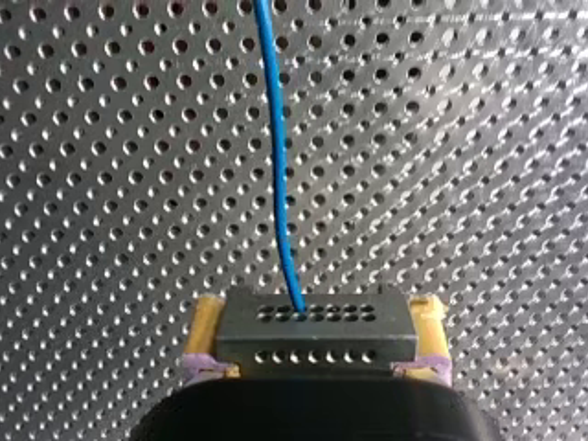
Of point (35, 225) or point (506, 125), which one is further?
point (35, 225)

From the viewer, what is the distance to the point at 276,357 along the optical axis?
11.5cm

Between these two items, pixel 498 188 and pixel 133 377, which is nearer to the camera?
pixel 498 188

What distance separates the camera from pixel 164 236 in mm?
386

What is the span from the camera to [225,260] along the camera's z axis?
39.2 centimetres

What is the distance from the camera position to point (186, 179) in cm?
36.9

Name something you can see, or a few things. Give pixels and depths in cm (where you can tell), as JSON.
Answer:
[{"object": "table", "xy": [517, 184], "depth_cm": 36.6}, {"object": "bright blue cable", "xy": [278, 166]}, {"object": "grey connector", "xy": [315, 344], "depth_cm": 11.1}]

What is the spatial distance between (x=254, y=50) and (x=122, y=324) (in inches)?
8.77

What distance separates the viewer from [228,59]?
338 millimetres

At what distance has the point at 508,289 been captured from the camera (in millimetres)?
398

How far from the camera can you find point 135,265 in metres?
0.396

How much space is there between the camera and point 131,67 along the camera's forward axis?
0.343 m

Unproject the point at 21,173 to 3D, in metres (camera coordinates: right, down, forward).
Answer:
(-0.178, -0.030, 0.369)

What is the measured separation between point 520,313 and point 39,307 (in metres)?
0.355

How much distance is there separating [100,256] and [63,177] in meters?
0.060

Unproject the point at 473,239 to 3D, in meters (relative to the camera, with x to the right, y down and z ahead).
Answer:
(0.126, 0.014, 0.384)

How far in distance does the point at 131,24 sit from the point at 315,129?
0.407 feet

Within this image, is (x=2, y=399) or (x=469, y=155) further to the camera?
(x=2, y=399)
